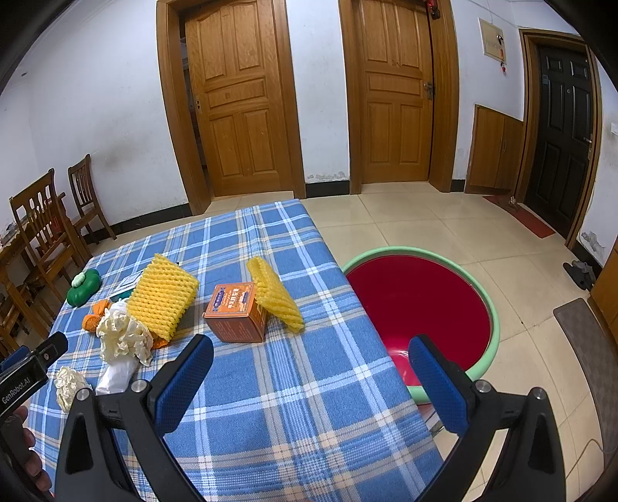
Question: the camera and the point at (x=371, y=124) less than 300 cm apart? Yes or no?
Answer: yes

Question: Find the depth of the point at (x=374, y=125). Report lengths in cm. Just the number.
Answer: 168.1

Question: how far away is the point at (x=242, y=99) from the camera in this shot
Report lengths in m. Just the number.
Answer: 1.504

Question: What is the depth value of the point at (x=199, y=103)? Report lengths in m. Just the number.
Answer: 1.511

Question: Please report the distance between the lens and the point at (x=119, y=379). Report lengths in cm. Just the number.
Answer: 16.8

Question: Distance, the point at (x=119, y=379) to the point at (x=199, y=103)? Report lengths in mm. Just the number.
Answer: 2174

